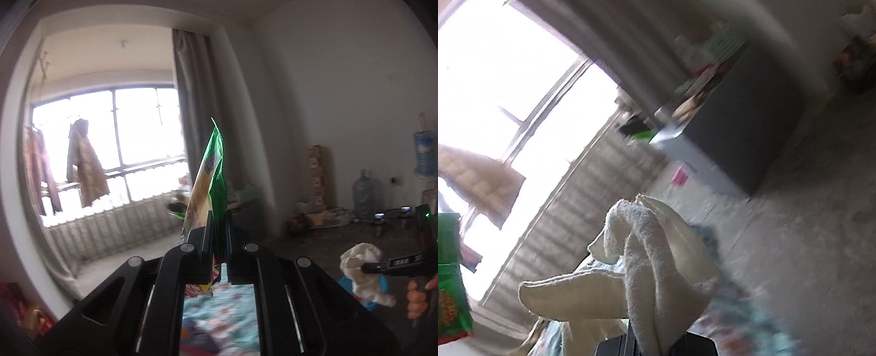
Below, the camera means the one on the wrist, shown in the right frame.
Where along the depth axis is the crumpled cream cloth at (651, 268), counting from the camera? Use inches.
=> The distance between the lens and the crumpled cream cloth at (651, 268) is 3.7 inches.
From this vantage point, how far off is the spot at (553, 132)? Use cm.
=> The depth of the spot at (553, 132) is 240.2 centimetres.
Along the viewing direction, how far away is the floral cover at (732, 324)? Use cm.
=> From the lens, the floral cover at (732, 324) is about 28.4 centimetres away.
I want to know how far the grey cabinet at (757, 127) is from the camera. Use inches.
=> The grey cabinet at (757, 127) appears at a camera distance of 51.3 inches.
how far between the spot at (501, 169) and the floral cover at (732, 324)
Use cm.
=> The straight-line distance between the spot at (501, 169) and the floral cover at (732, 324) is 209.4 centimetres.
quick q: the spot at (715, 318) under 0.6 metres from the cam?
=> Yes.
